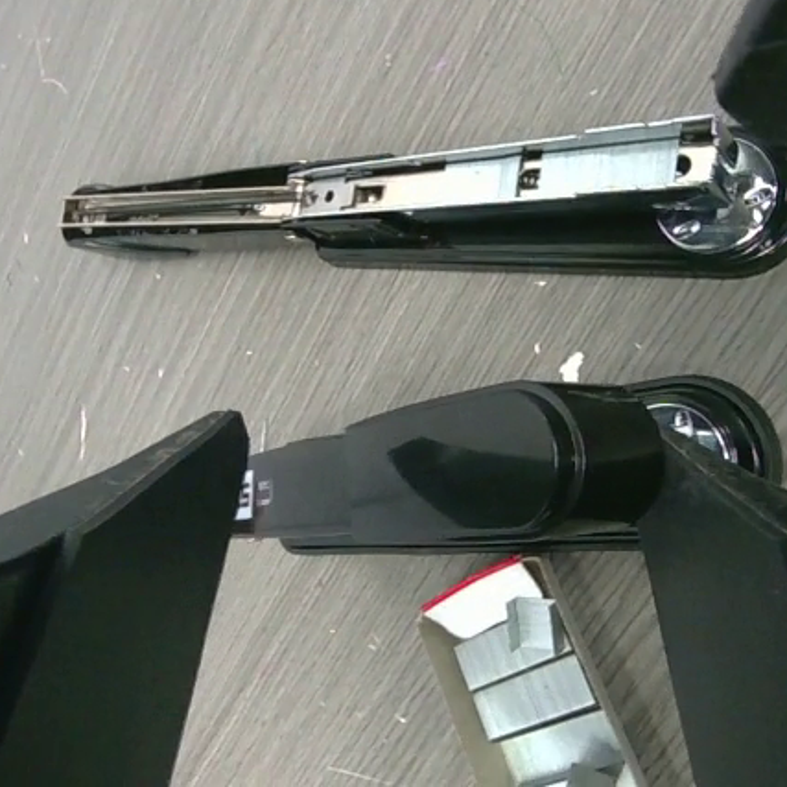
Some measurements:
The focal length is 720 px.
how much further does the gripper need to advance to be level with the stapler
(A) 0.130 m
(B) 0.070 m
(B)
Determine whether the staples is positioned to the right of the gripper in the frame.
(A) No
(B) Yes
(B)
what depth is the tiny grey tray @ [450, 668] at
(A) 0.139 m
(B) 0.206 m
(B)
Is the tool tip left of the stapler?
(A) Yes
(B) No
(A)
